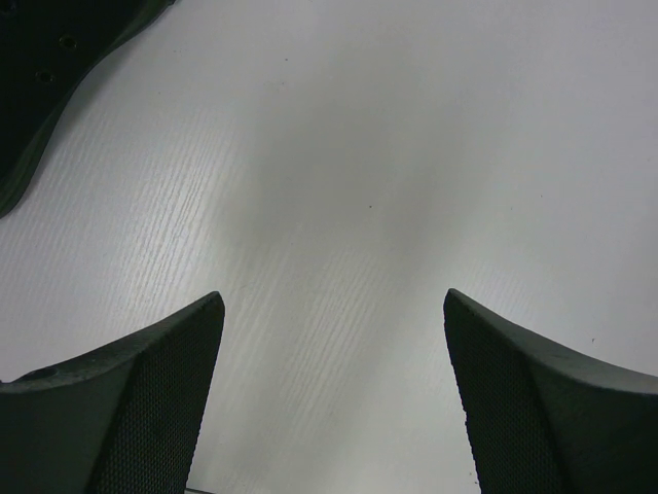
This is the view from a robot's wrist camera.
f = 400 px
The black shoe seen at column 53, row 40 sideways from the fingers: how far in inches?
left by 4.9
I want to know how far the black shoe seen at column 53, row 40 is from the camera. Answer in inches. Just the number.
7.1
